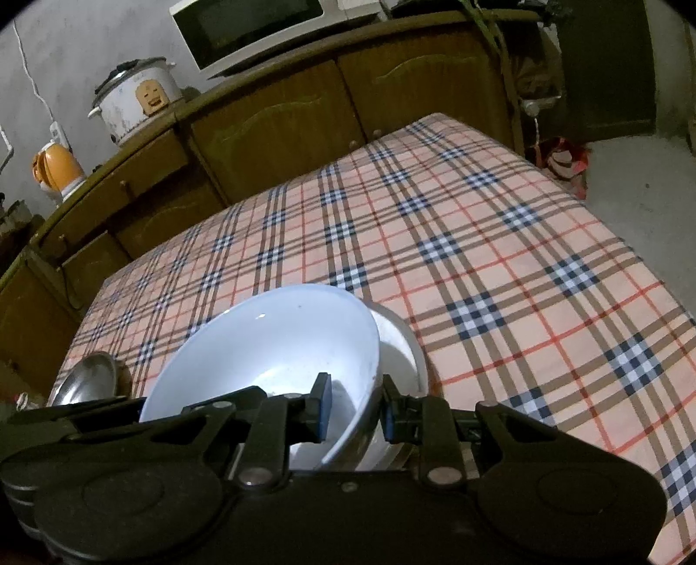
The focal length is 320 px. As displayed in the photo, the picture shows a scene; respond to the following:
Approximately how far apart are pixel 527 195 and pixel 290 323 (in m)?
0.334

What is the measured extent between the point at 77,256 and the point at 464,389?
118.3 centimetres

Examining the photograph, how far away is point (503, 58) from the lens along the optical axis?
54.1cm

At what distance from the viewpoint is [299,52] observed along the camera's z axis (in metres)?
0.532

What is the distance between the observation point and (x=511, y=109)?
0.647 meters

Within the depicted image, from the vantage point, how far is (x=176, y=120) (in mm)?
599

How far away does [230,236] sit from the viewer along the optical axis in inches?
21.14

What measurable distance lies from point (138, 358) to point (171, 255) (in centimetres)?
26.6

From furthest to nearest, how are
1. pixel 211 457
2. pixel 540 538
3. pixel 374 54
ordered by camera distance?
pixel 374 54 > pixel 211 457 > pixel 540 538

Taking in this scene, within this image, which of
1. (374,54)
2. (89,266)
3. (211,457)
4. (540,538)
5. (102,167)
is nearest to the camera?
(540,538)

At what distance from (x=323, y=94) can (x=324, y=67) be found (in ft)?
0.219

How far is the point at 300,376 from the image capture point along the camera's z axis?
0.173m

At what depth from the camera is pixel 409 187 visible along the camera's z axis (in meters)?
0.449

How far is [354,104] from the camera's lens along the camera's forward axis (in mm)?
631

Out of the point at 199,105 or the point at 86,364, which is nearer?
the point at 86,364

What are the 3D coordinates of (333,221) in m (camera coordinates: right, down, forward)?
(-0.021, -0.120, 0.454)

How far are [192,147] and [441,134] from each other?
574 mm

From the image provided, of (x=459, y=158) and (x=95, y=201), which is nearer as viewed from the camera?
(x=459, y=158)

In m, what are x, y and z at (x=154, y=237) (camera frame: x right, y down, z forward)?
(-0.570, -0.199, 0.818)

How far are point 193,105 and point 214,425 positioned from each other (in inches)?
30.57

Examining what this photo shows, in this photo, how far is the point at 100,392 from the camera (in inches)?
14.02

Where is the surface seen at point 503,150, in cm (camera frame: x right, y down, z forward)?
(24.7, -24.5, 43.1)
